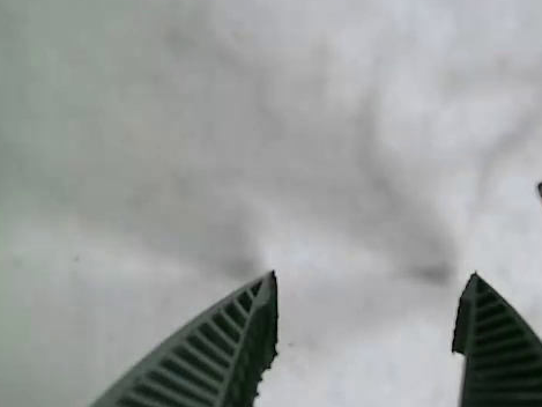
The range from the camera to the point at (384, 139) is 10.1 cm.
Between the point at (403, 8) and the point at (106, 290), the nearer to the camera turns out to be the point at (403, 8).
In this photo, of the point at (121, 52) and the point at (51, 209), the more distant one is the point at (51, 209).
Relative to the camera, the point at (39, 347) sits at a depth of 13.9 cm.
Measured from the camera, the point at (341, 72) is 9.4 cm away.
